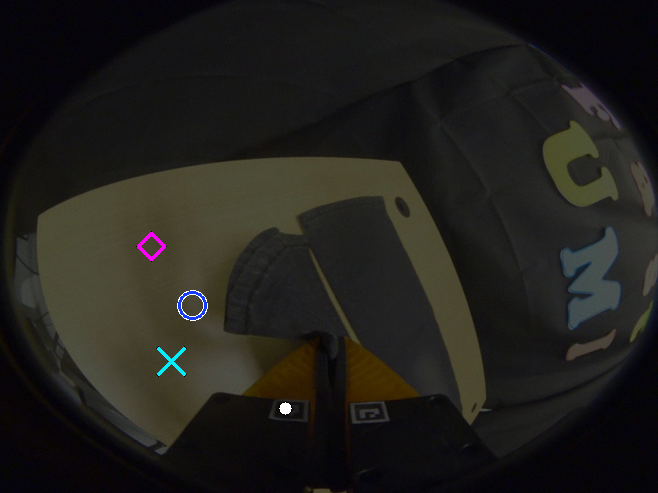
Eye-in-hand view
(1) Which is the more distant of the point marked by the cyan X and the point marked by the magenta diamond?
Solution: The point marked by the magenta diamond.
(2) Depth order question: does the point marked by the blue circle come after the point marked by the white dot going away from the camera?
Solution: Yes.
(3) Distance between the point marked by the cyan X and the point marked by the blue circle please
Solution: 7.7 cm.
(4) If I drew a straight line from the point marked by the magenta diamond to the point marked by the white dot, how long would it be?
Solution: 22.6 cm.
